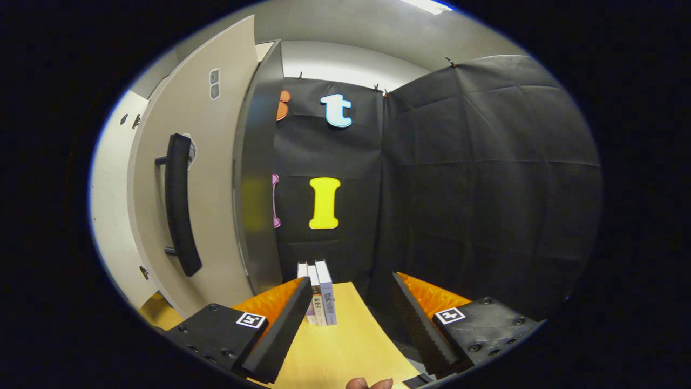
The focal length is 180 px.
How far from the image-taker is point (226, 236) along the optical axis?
26.6 centimetres

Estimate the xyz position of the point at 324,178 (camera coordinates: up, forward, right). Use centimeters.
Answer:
(12.9, 96.5, -12.5)

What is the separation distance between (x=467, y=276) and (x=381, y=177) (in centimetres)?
82.0

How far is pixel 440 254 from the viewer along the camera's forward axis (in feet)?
2.24

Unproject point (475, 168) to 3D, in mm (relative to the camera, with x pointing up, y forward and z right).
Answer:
(138, 551, 526)

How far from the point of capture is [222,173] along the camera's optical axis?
25.7cm

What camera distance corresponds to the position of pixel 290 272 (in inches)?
36.61

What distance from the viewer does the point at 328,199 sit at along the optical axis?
98.3 centimetres

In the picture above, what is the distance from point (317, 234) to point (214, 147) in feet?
2.73

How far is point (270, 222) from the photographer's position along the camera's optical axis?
56.0cm

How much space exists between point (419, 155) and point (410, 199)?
0.26m

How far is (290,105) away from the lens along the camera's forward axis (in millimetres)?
854

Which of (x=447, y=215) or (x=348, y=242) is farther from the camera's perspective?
(x=348, y=242)

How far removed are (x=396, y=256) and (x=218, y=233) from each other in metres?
0.94

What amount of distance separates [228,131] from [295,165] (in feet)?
2.14

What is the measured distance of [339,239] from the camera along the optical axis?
1027 mm

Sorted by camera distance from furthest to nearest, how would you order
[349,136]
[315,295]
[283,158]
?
[349,136] > [283,158] > [315,295]

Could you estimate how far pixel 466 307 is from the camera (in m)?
0.06

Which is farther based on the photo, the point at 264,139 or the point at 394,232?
the point at 394,232

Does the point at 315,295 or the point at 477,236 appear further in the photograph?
the point at 477,236

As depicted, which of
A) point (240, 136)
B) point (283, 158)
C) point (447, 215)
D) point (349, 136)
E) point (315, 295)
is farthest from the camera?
point (349, 136)

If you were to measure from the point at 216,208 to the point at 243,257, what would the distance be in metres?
0.14

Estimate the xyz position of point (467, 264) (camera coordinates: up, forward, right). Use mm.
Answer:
(-317, 553, 515)
